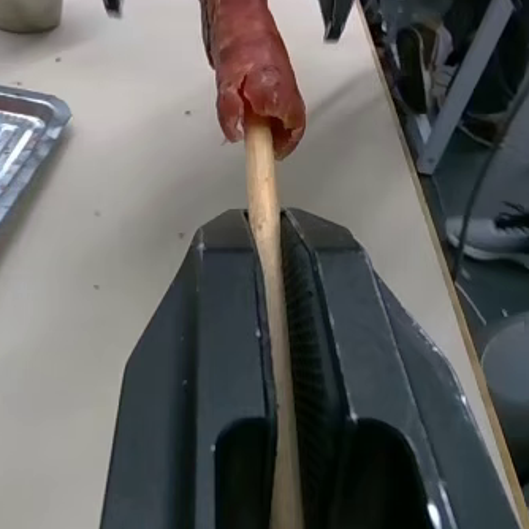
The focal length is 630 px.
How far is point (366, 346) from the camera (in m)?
0.066
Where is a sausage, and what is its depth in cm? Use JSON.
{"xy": [246, 51], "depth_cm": 12.6}
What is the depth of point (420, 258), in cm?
26.0
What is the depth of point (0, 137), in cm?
28.8
